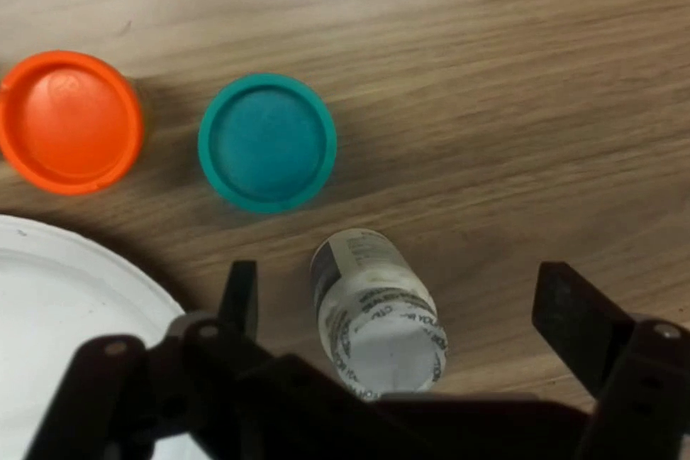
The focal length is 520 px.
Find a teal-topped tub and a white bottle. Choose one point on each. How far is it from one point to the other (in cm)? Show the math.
Teal-topped tub: at (267, 143), depth ~ 19.5 cm
White bottle: at (380, 310), depth ~ 17.6 cm
Difference in the image plane ~ 7.1 cm
Depth difference = 19.5 - 17.6 = 1.9 cm
Straight-line distance = sqrt(difference in the image plane**2 + depth difference**2) = sqrt(7.1**2 + 1.9**2) = 7.3 cm
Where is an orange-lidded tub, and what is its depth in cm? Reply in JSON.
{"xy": [69, 123], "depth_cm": 18.7}
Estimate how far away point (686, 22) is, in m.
0.238
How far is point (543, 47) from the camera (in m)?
0.239
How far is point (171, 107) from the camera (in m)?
0.238
